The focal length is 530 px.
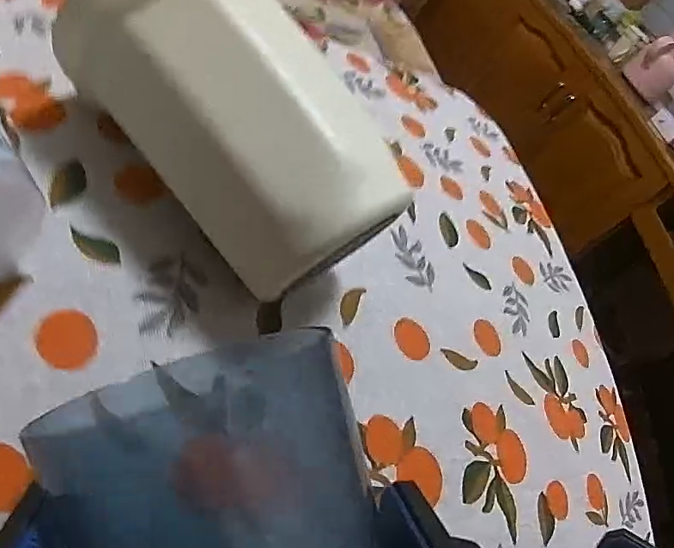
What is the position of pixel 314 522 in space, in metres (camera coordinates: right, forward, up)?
(-0.003, 0.085, -0.043)

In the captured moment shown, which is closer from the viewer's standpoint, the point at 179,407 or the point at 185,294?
the point at 179,407

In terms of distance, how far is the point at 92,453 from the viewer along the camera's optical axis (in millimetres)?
78

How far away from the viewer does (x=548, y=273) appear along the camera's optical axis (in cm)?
35.1

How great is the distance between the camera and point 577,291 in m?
0.36

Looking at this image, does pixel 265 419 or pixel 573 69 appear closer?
pixel 265 419

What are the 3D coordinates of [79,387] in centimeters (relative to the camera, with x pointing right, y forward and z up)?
(-8.0, 14.7, -3.4)

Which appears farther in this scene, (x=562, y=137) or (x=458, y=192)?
(x=562, y=137)

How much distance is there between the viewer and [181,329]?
179 mm

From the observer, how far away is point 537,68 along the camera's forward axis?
1450mm

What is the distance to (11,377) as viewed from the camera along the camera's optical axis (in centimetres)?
13.6

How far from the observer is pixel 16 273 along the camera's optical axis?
15.5cm

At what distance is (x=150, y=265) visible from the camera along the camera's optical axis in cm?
18.5

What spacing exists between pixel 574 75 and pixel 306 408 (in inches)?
61.65

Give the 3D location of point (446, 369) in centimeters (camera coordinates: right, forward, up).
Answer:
(5.2, 24.2, -4.3)

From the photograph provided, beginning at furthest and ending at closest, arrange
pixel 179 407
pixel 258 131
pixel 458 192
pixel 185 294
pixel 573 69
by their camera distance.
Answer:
pixel 573 69, pixel 458 192, pixel 185 294, pixel 258 131, pixel 179 407

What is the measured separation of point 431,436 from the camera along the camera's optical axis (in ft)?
0.71

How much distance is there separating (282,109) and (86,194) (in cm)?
8.6

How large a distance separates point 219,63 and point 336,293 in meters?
0.11

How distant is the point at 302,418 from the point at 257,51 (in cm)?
12.2

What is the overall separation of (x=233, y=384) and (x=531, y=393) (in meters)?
0.23

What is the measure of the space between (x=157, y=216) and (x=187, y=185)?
0.04 metres

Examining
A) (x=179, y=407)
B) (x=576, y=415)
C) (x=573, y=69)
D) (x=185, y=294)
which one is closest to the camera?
(x=179, y=407)
